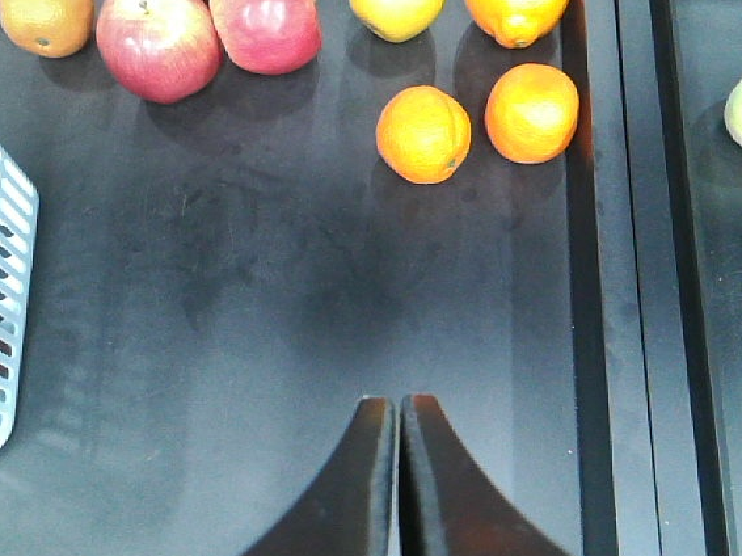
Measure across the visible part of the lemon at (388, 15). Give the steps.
Real span ~ 7.1 cm
Edge pixels: (355, 15), (438, 15)
Apparent span = 438 - 355 = 83 px
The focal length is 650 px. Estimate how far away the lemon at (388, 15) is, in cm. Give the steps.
Depth = focal length * real span / apparent span = 650 * 7.1 / 83 = 55.6 cm
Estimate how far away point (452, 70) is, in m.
0.590
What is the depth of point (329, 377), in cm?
48.6
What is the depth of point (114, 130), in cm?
56.7
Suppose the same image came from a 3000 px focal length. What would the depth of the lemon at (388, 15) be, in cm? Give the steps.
Depth = focal length * real span / apparent span = 3000 * 7.1 / 83 = 256.6 cm
